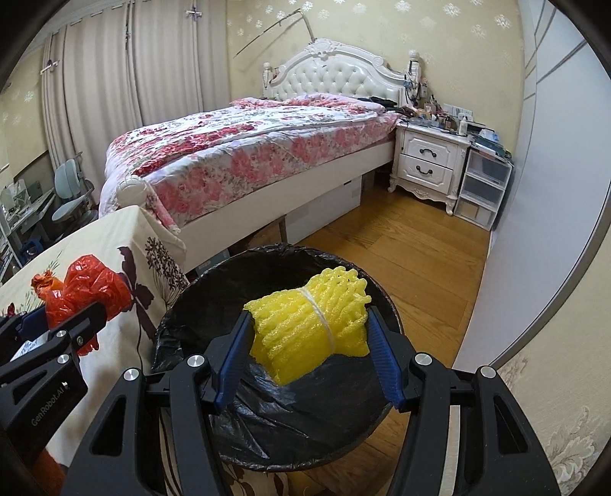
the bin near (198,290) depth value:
27.8 cm
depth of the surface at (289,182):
93.7 cm
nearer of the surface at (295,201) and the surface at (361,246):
the surface at (295,201)
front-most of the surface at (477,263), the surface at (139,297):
the surface at (139,297)
